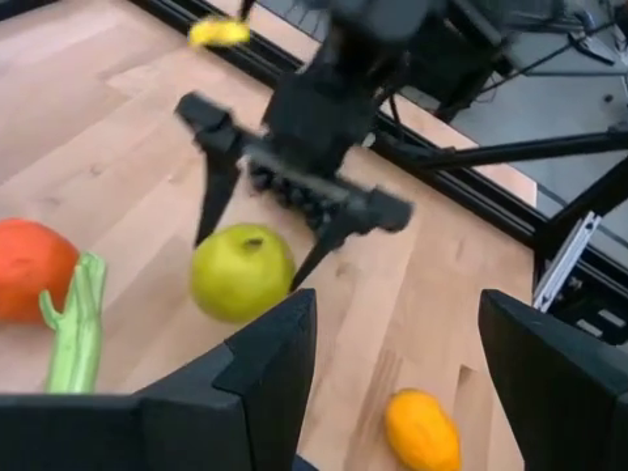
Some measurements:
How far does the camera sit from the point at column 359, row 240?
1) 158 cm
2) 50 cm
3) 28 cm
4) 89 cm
2)
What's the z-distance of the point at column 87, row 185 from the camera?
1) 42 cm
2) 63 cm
1)
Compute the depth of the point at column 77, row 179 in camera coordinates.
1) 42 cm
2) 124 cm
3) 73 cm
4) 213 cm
1)
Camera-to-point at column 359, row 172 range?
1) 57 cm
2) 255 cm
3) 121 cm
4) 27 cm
1)
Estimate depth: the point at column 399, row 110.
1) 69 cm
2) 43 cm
1)
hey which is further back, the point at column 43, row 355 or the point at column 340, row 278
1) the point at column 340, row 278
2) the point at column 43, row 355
1)
